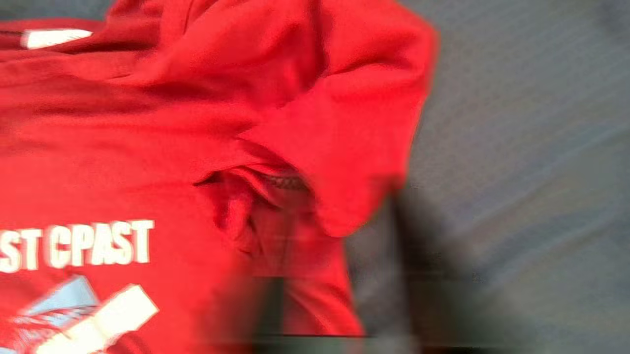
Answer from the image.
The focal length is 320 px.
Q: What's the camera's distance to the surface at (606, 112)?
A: 18.6 cm
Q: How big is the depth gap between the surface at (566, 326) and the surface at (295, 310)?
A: 3.1 cm
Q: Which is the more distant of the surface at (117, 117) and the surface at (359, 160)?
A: the surface at (117, 117)
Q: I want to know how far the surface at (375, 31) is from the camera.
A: 14.4 cm
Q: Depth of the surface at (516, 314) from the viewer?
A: 19.6 cm
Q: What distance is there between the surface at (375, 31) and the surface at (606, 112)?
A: 15.5 cm
